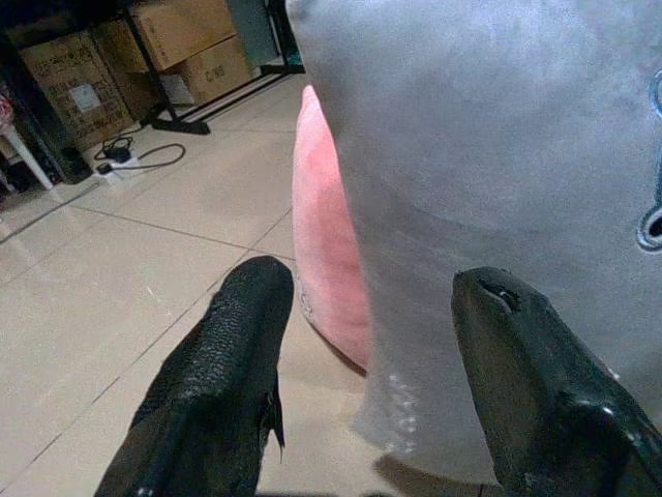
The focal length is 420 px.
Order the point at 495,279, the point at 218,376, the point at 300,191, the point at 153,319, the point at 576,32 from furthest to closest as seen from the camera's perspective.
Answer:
the point at 153,319 → the point at 300,191 → the point at 576,32 → the point at 495,279 → the point at 218,376

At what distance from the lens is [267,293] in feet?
0.263

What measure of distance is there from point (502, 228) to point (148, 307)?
32.06 inches

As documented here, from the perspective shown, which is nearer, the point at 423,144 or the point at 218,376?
the point at 218,376

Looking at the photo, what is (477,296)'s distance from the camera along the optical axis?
87 millimetres

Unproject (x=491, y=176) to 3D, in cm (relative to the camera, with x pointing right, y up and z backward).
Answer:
(7.0, 3.2, -19.3)

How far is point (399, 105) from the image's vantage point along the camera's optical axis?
19.6 cm

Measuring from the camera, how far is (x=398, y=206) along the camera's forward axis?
0.222m

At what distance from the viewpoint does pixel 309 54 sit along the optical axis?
8.48 inches

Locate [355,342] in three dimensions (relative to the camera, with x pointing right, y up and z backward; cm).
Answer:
(2.5, -13.1, -58.4)

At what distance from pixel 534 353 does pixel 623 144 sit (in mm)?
157

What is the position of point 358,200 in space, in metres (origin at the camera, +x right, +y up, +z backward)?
(0.012, 0.027, -0.242)

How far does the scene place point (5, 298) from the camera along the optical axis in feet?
3.204

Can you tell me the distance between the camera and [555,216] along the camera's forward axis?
192mm

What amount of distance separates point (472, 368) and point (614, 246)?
0.146 m

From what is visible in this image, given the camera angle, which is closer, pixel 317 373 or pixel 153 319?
pixel 317 373

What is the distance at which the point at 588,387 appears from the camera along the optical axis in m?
0.061

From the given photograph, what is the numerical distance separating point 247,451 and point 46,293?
1109mm

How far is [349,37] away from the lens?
19.9 cm

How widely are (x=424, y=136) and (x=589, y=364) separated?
0.492 ft

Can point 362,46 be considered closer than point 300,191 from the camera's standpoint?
Yes

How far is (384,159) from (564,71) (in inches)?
3.35

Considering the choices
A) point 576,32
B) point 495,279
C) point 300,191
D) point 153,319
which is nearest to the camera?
point 495,279
